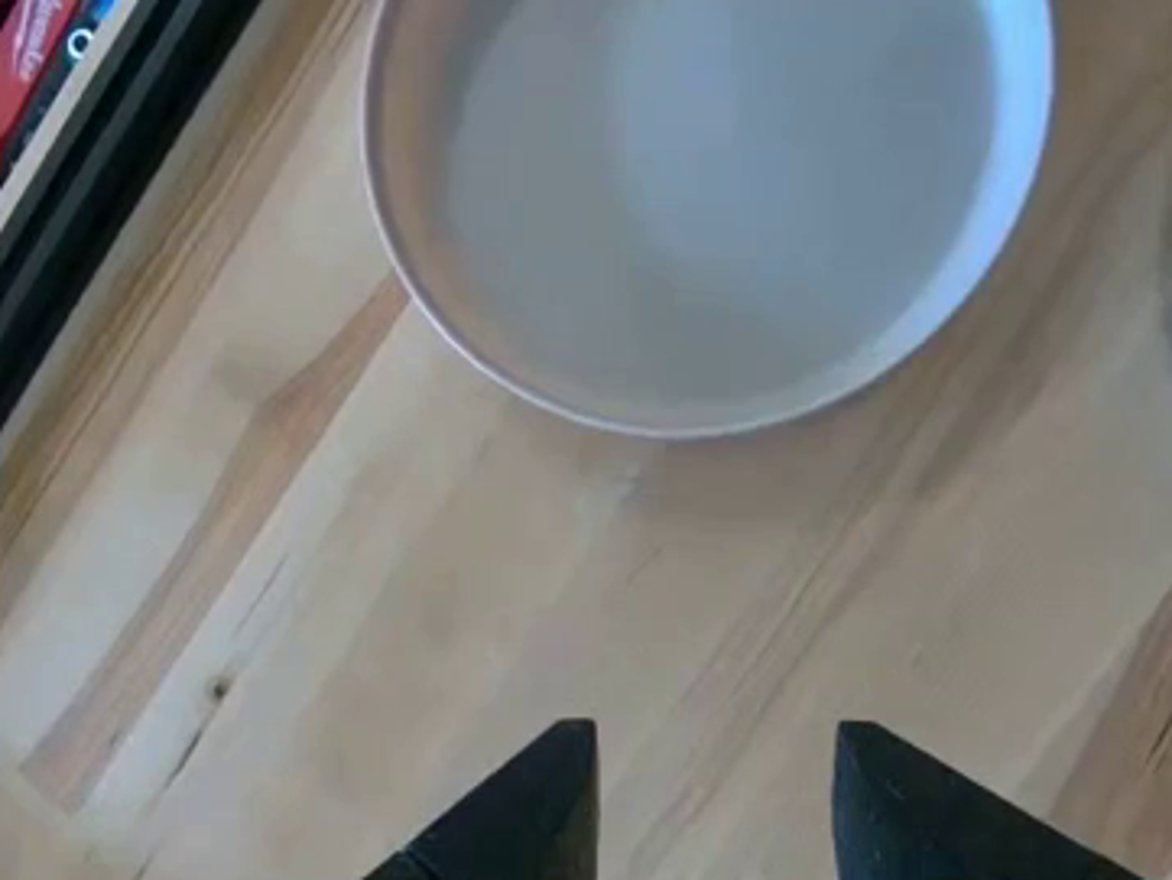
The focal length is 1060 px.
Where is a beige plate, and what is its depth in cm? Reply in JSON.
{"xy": [709, 189], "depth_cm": 30.0}
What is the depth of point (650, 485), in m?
0.30
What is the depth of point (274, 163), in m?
0.32
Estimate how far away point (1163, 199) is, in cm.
27.9
